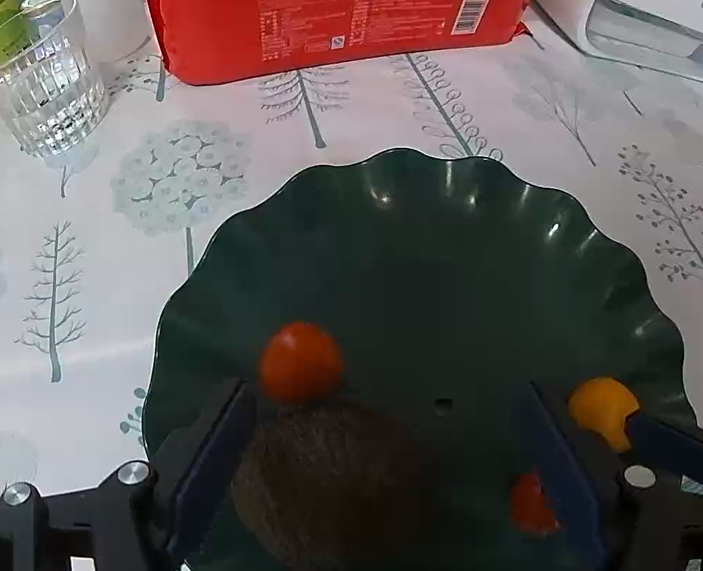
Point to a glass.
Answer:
(41, 83)

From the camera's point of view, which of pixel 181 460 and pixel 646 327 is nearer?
pixel 181 460

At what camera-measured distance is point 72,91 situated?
0.23 meters

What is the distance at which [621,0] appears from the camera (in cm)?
24.9

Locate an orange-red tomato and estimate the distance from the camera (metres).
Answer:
(300, 362), 0.161 metres

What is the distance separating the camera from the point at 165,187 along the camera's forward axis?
234 mm

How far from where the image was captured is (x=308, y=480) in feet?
0.39

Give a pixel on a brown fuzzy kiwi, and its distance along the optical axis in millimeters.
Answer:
[327,489], 117 millimeters

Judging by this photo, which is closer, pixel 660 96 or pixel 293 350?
pixel 293 350

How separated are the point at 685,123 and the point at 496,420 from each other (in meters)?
0.34

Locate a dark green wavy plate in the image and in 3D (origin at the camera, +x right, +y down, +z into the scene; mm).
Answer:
(456,232), at (52, -26, 213)

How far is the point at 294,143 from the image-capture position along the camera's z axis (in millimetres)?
252

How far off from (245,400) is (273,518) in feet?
0.13

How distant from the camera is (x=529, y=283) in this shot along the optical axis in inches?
8.13

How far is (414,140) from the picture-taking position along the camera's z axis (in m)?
0.26

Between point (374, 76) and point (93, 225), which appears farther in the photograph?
point (374, 76)

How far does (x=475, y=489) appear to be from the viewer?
0.540 ft

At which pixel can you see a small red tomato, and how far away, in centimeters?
(531,504), 14.6 centimeters

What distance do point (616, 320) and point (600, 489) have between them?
14.9cm

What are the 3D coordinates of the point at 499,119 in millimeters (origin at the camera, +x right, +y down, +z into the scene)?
(100, -113, 271)

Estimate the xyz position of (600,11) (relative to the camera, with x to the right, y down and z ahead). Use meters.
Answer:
(0.210, -0.236, 0.278)

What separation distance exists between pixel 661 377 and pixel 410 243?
144 mm

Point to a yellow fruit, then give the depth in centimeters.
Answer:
(602, 409), 15.7 centimeters
